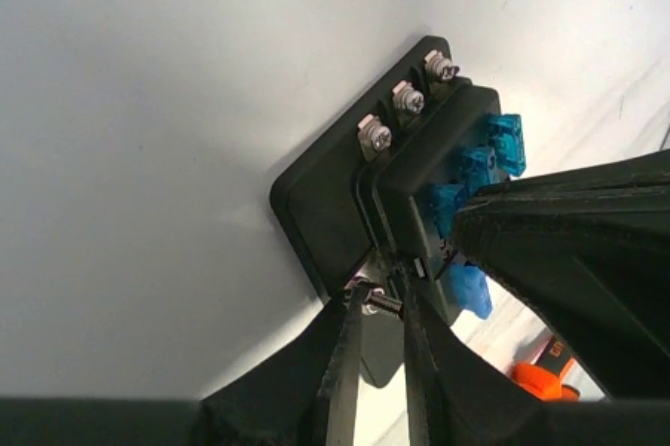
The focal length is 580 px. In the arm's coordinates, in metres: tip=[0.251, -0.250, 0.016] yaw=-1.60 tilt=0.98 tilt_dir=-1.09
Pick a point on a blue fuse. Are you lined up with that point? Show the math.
Blue fuse: at (468, 281)
Spot straight below the gripper: (358, 295)
Error right in the image ≈ 0.022 m
Error up in the image ≈ 0.001 m
Image right, in the arm's axes = (cos(yaw), sin(yaw)) = (cos(-1.60), sin(-1.60)) = (-0.029, -1.000)
Image up, in the arm's axes = (-sin(yaw), cos(yaw)) = (1.000, -0.029)
Move = error right * image right + error up * image up = 0.022 * (-0.029, -1.000) + 0.001 * (1.000, -0.029) = (0.000, -0.022) m
Target = tip + move = (0.251, -0.250) + (0.000, -0.022) = (0.251, -0.272) m
Distance to move = sqrt(0.000^2 + (-0.022)^2) = 0.022 m
Lined up (within 0.02 m)? 0.022 >= 0.02, so no
